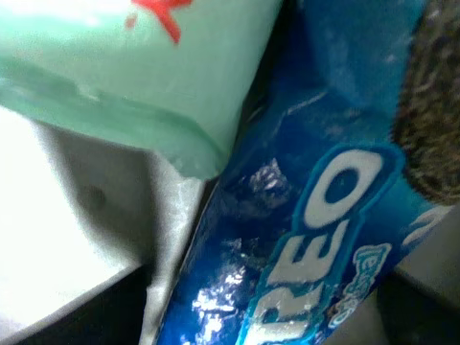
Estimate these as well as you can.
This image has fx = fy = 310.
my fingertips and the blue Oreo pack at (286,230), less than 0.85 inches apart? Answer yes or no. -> No
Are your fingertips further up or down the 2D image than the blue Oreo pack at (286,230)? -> Down
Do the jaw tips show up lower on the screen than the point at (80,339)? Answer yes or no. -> No
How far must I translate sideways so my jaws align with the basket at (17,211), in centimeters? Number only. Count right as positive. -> -5.9
